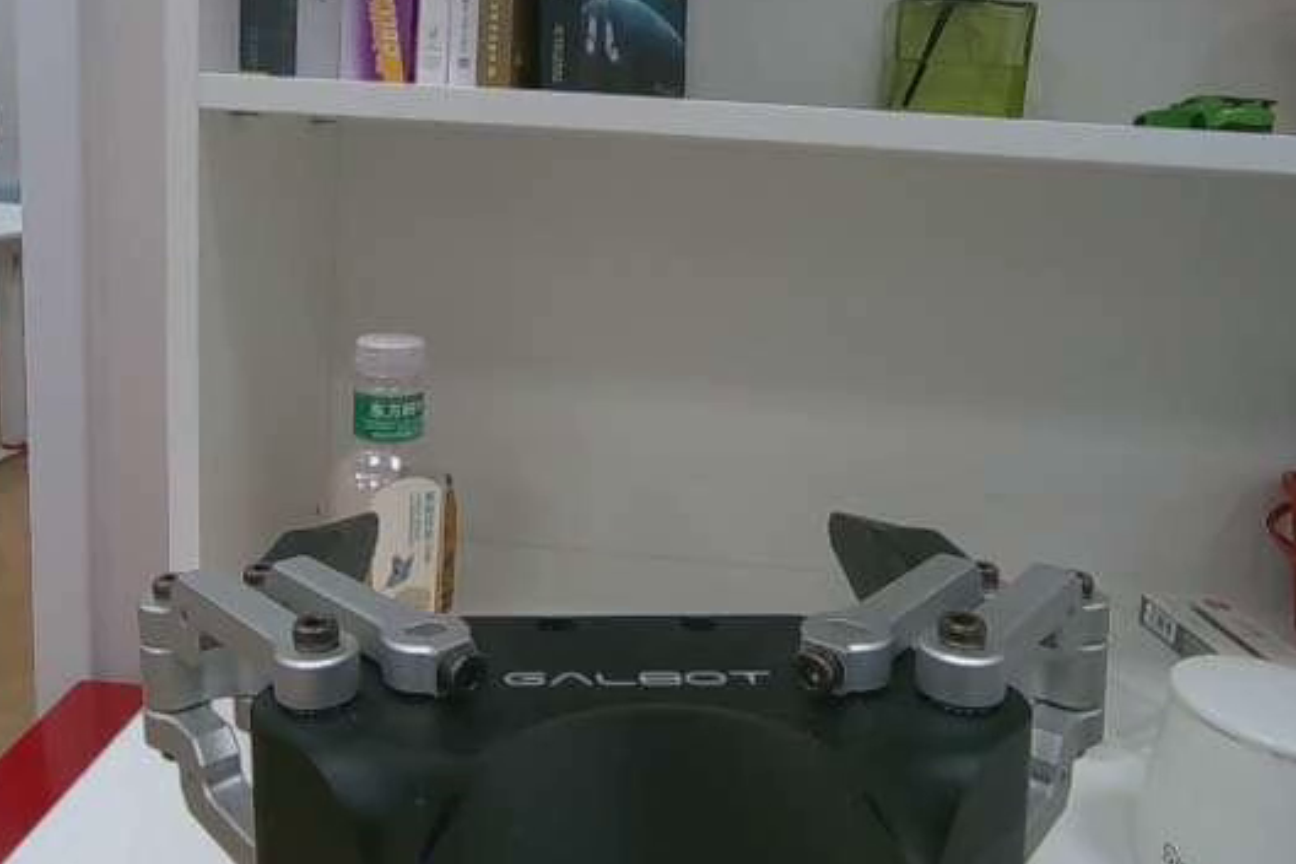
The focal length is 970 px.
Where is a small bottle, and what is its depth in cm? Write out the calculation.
Pixel: (975, 69)
Opposite edges: (891, 26), (1032, 44)
Size in the image = sqrt((1032 - 891)**2 + (44 - 26)**2) = 142 px
Actual size ~ 9.0 cm
Depth = focal length * actual size / size in the image = 970 * 9.0 / 142 = 61.5 cm
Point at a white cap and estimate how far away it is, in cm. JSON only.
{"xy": [386, 357], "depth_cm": 51.8}
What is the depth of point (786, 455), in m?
0.722
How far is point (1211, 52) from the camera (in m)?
0.653
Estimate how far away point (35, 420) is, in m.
0.660
